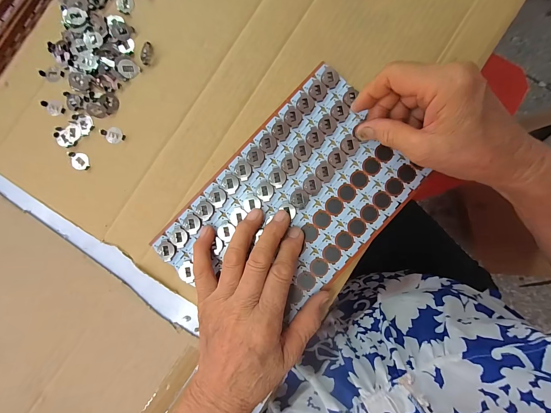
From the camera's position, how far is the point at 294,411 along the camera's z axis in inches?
9.09

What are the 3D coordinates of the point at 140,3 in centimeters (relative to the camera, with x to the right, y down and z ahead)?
(-13.9, -21.0, 27.0)

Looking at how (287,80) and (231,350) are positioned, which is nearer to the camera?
(231,350)

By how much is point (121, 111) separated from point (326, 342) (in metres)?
0.328

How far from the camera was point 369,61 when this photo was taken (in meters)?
0.255

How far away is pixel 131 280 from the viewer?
261 millimetres

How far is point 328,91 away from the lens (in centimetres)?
25.3

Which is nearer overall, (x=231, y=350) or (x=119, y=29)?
(x=231, y=350)

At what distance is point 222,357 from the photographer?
0.210 m

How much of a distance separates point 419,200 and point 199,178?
1017 mm

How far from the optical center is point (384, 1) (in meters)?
0.258

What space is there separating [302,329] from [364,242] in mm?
99

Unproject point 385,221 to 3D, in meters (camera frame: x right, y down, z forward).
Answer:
(0.108, 0.015, 0.247)

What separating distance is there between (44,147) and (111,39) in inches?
5.06

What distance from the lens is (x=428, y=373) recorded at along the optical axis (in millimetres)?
201

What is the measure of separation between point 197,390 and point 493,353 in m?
0.238

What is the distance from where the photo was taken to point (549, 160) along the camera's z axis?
17.8cm

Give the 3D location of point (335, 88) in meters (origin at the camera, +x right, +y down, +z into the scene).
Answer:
(0.060, -0.117, 0.254)

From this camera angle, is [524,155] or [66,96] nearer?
[524,155]

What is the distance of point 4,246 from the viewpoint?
317 millimetres

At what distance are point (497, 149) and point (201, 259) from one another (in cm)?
24.7
